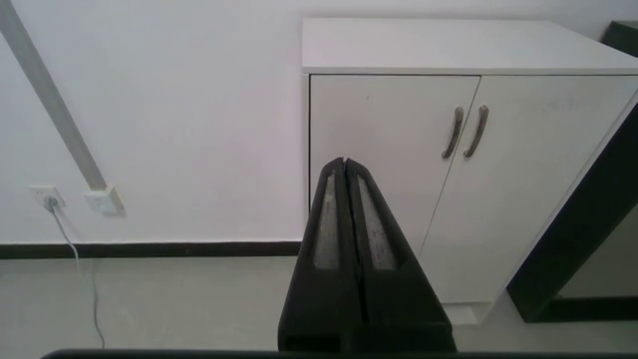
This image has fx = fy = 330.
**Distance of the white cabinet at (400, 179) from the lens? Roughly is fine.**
~56 centimeters

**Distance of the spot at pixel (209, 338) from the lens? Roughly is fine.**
~91 centimeters

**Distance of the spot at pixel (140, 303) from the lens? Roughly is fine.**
~98 centimeters

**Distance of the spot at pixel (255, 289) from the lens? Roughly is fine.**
~101 centimeters

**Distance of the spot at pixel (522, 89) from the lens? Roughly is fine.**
~47 centimeters

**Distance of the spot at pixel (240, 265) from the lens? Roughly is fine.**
~107 centimeters

